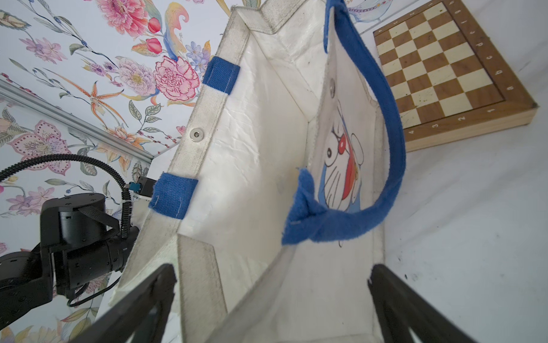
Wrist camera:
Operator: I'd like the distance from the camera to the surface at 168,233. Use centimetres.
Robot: 20 centimetres
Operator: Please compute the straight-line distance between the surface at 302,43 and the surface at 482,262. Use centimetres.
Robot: 29 centimetres
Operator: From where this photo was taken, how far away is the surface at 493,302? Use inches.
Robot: 8 inches
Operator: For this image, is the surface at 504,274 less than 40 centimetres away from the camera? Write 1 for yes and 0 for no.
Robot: 1
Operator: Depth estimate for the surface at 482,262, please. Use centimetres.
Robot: 21 centimetres
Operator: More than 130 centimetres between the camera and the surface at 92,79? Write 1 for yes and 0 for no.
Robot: 0
